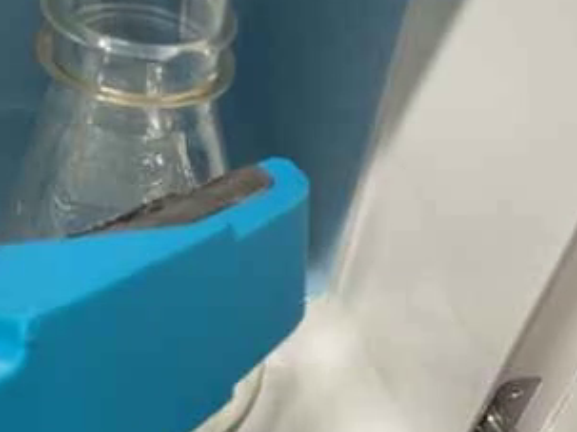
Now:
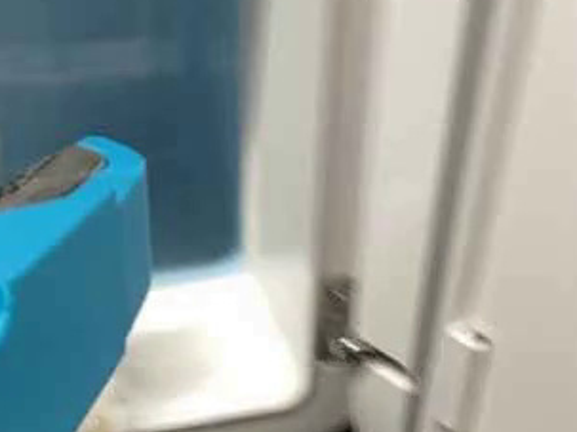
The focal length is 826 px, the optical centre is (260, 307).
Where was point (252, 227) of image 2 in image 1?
[350, 250]
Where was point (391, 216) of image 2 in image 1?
out of view
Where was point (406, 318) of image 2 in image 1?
out of view
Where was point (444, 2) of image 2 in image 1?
out of view
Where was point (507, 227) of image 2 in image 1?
out of view
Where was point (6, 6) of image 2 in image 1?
out of view
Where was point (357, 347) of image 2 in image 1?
out of view
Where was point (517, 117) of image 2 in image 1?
out of view
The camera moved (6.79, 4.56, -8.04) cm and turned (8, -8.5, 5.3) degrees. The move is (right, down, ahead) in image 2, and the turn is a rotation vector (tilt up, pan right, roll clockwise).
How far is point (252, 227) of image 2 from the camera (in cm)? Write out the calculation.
Same point in image 1: (350, 250)
Lens distortion: small
With the camera's turn undone = (350, 250) rotated by (-8, 8.5, -5.3) degrees = (476, 351)
Disparity in x = 476 - 252 = 224 px
Pixels from centre = 476 - 260 = 216 px
Depth = (focal length * move right - pixels from centre * move ahead) / disparity = (826 * 6.79 - 216 * (-8.04)) / 224 = (5608.54 - (-1736.64)) / 224 = 7345.18 / 224 = 32.8 cm
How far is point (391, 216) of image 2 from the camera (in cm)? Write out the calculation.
Same point in image 1: out of view, so can't triangulate
Estimated depth ~ 23.1 cm
